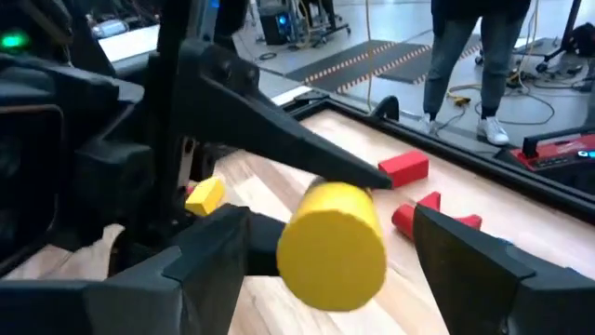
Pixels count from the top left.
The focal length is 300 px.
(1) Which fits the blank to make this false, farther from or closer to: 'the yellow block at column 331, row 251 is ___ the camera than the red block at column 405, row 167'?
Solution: farther from
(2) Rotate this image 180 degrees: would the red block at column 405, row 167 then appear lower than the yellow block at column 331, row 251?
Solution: yes
